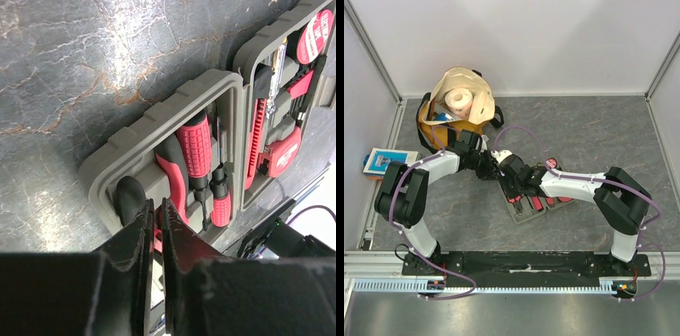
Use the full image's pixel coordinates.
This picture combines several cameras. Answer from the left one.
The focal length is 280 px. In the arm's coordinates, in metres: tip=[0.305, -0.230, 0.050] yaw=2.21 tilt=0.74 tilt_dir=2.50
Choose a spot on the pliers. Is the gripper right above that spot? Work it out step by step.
Pliers: pixel (174, 175)
Going straight down, the gripper lands at: (137, 188)
Gap right in the picture ≈ 0.031 m
Gap up in the picture ≈ -0.008 m (as if seen from straight overhead; perspective puts the point's pixel above the landing spot)
Picture right, in the arm's axes = (cos(yaw), sin(yaw)) = (cos(2.21), sin(2.21)) = (-0.597, 0.803)
Picture up, in the arm's axes = (-sin(yaw), cos(yaw)) = (-0.803, -0.597)
Move = gap right · picture right + gap up · picture up = 0.031 · (-0.597, 0.803) + (-0.008) · (-0.803, -0.597) = (-0.012, 0.030) m
Goal = tip + move = (0.305, -0.230) + (-0.012, 0.030) = (0.293, -0.200) m
Distance to move = √((-0.012)² + 0.030²) = 0.032 m
Lined up (within 0.02 m)? 0.032 ≥ 0.02, so no
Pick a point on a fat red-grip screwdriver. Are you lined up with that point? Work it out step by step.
Fat red-grip screwdriver: pixel (196, 147)
Going straight down, the gripper lands at: (137, 188)
Gap right in the picture ≈ 0.048 m
Gap up in the picture ≈ 0.007 m
Picture right, in the arm's axes = (cos(yaw), sin(yaw)) = (cos(2.21), sin(2.21)) = (-0.597, 0.803)
Picture up, in the arm's axes = (-sin(yaw), cos(yaw)) = (-0.803, -0.597)
Move = gap right · picture right + gap up · picture up = 0.048 · (-0.597, 0.803) + 0.007 · (-0.803, -0.597) = (-0.034, 0.034) m
Goal = tip + move = (0.305, -0.230) + (-0.034, 0.034) = (0.271, -0.196) m
Distance to move = √((-0.034)² + 0.034²) = 0.048 m
Lined up (within 0.02 m)? 0.048 ≥ 0.02, so no
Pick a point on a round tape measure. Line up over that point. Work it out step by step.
Round tape measure: pixel (318, 34)
Going straight down, the gripper lands at: (137, 188)
Gap right in the picture ≈ 0.187 m
Gap up in the picture ≈ 0.057 m
Picture right, in the arm's axes = (cos(yaw), sin(yaw)) = (cos(2.21), sin(2.21)) = (-0.597, 0.803)
Picture up, in the arm's axes = (-sin(yaw), cos(yaw)) = (-0.803, -0.597)
Move = gap right · picture right + gap up · picture up = 0.187 · (-0.597, 0.803) + 0.057 · (-0.803, -0.597) = (-0.157, 0.116) m
Goal = tip + move = (0.305, -0.230) + (-0.157, 0.116) = (0.148, -0.114) m
Distance to move = √((-0.157)² + 0.116²) = 0.195 m
Lined up before moving (within 0.02 m)? 0.195 ≥ 0.02, so no
